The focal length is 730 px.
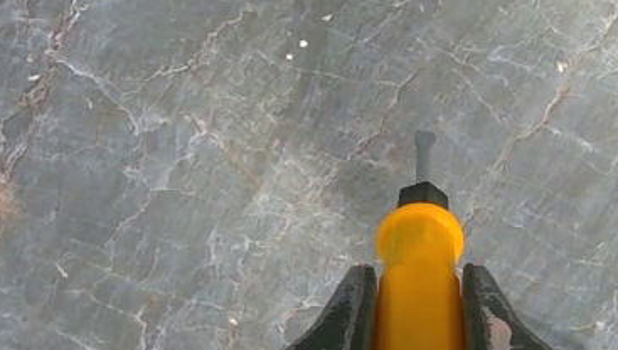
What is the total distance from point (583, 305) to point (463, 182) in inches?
3.22

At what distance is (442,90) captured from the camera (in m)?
0.292

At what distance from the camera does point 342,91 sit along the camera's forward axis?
11.55 inches

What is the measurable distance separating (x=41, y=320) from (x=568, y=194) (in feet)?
0.750

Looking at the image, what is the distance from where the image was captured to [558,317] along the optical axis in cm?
31.6

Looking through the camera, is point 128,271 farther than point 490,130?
Yes

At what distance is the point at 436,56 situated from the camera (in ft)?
0.945

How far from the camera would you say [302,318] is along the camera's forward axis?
32.0 cm

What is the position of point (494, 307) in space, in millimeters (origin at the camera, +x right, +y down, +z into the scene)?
(29, 21, 112)

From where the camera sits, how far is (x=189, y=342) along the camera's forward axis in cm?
32.5

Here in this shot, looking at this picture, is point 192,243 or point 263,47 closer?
point 263,47

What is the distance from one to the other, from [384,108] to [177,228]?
0.098 meters

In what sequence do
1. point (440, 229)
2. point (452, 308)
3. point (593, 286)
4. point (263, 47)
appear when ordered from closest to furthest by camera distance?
point (452, 308) → point (440, 229) → point (263, 47) → point (593, 286)

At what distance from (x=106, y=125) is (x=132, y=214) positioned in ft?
0.122

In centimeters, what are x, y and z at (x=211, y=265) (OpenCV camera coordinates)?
(-3.9, 3.8, 31.5)

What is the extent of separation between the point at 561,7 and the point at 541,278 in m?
0.117

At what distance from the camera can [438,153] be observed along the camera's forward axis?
29.8 centimetres

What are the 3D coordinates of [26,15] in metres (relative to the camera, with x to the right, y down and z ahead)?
(-0.103, -0.059, 0.292)

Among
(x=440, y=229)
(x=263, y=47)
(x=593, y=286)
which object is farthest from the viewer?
(x=593, y=286)

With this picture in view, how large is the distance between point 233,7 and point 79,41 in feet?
0.193

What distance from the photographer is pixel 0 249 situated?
317 mm

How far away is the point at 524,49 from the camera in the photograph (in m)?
0.285

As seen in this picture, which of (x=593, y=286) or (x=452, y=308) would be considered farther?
(x=593, y=286)
